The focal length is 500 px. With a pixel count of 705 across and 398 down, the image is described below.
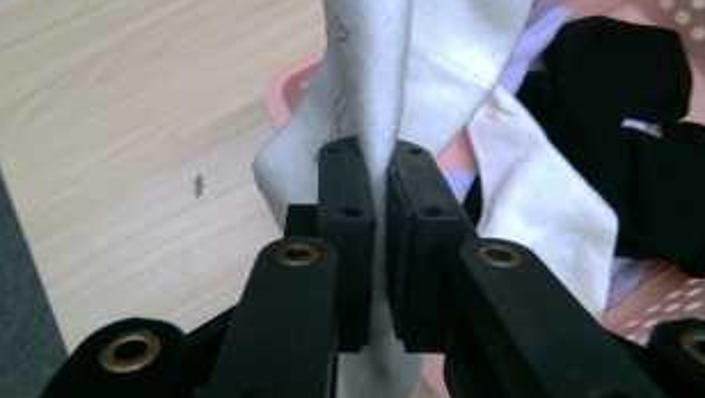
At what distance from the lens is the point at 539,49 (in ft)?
1.063

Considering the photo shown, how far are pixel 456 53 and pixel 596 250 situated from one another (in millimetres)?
188

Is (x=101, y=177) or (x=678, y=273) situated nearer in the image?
(x=678, y=273)

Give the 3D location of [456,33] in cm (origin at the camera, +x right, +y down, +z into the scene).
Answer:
(2.8, -4.5, 13.5)

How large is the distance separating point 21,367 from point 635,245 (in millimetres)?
1020

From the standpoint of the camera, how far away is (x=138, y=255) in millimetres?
308

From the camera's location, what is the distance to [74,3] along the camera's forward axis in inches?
14.31

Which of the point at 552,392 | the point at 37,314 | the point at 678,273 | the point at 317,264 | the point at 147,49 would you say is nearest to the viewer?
the point at 552,392

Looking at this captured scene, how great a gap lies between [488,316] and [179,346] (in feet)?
0.131

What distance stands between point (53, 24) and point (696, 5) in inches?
17.72

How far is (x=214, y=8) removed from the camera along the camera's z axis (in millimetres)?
363

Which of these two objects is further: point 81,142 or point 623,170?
point 81,142

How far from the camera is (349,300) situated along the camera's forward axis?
0.286 ft

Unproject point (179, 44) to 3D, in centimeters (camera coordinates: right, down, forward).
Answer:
(-12.6, -11.3, 35.3)

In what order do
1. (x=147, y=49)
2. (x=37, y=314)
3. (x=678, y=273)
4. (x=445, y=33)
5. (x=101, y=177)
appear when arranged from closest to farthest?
(x=445, y=33), (x=678, y=273), (x=101, y=177), (x=147, y=49), (x=37, y=314)

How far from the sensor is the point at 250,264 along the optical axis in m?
0.307

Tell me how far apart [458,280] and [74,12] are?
39.4 cm

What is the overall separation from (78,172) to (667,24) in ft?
1.362

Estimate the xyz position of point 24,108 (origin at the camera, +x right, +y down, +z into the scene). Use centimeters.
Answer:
(-23.1, -6.4, 33.7)

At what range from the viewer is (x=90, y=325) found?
29.5cm

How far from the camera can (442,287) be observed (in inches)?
3.40

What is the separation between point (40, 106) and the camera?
1.109 ft

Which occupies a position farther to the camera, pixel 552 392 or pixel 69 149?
pixel 69 149
